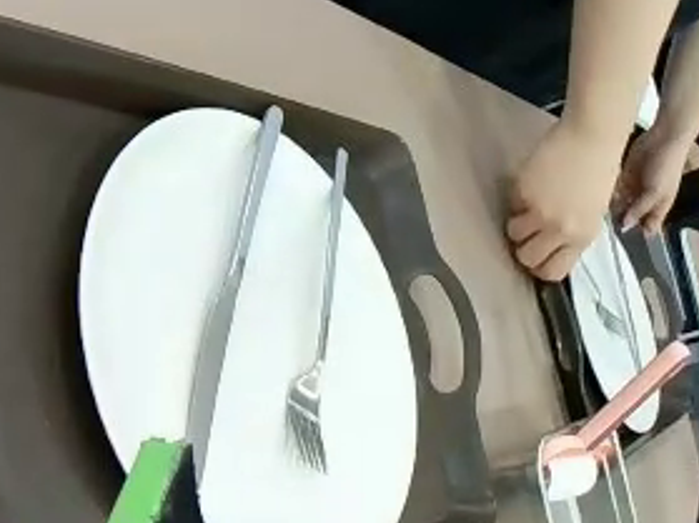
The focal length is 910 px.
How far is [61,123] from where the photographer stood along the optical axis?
41.3cm

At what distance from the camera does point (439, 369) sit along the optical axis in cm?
65.2

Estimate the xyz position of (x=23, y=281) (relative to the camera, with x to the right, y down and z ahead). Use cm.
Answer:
(-14.0, 1.0, 37.3)

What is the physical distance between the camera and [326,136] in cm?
56.7

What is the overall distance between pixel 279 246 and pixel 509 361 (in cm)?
31.8

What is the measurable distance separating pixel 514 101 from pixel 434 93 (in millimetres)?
198

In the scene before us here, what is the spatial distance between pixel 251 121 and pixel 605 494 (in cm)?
47.3

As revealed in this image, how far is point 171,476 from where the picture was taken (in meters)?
0.133

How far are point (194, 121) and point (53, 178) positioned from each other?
87mm

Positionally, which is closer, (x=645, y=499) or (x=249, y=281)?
(x=249, y=281)

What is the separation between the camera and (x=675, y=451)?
108.0cm

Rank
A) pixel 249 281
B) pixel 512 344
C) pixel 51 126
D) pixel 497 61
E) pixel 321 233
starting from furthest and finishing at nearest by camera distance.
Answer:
pixel 497 61 → pixel 512 344 → pixel 321 233 → pixel 249 281 → pixel 51 126

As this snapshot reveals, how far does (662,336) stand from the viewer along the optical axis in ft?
3.873

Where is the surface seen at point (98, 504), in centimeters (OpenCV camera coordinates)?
(-10.9, 10.5, 37.4)

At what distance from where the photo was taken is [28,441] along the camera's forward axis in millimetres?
354

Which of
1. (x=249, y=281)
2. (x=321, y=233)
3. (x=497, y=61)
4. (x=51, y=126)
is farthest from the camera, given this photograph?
(x=497, y=61)

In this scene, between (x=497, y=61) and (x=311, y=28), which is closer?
(x=311, y=28)

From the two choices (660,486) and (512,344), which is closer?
(512,344)

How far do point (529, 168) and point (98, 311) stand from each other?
49.5 centimetres

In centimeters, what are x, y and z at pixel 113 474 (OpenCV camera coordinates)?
(-10.4, 9.4, 38.5)

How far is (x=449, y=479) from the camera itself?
1.986 feet

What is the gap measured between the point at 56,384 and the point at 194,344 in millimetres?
78

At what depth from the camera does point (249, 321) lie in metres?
0.469
